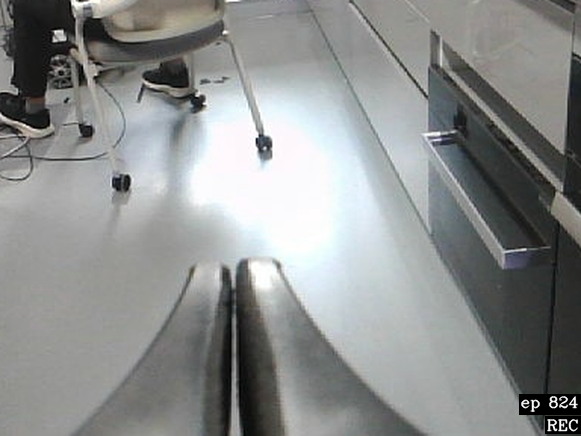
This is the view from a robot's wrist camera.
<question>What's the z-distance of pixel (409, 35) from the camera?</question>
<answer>1.65 meters</answer>
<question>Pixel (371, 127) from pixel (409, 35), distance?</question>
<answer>0.84 meters</answer>
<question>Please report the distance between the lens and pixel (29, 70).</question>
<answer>2.55 meters</answer>
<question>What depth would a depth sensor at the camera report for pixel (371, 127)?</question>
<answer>2.48 meters</answer>
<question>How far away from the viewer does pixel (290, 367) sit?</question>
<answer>0.09 meters</answer>
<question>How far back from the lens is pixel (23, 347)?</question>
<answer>1.63 meters</answer>
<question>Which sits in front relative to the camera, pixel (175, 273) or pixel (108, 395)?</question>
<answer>pixel (108, 395)</answer>
